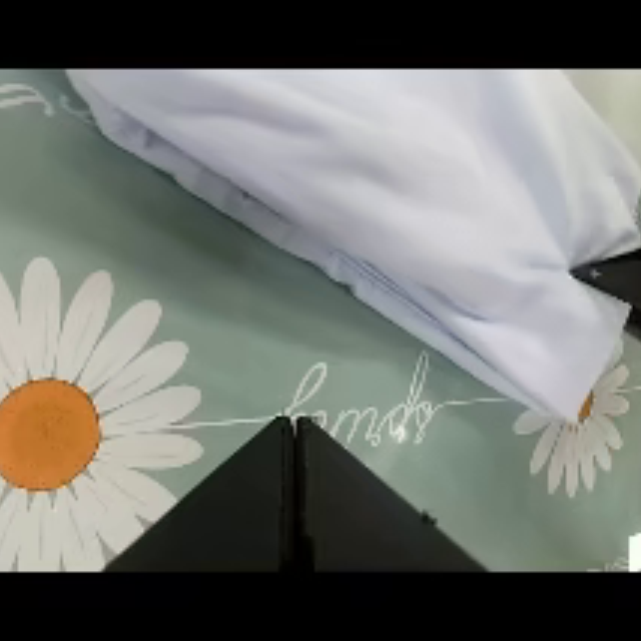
1. what is distance between point (x=103, y=390) and point (x=238, y=211)
Measure in centimetres.
9.1 centimetres
2. Point (x=283, y=357) and point (x=612, y=519): which of them is farther from the lens?
point (x=612, y=519)
3. Looking from the camera, how much further away is point (x=444, y=357) than point (x=238, y=211) in centimetres?
7.5 centimetres
4. depth from camera for point (x=103, y=390)
Measure in centimetres.
25.9 centimetres
5. Give me the depth of point (x=67, y=324). Measure in centimetres.
25.1 centimetres
6. Work out how far point (x=148, y=193) is from the camera's viewpoint. Measure in centimetres.
27.1 centimetres
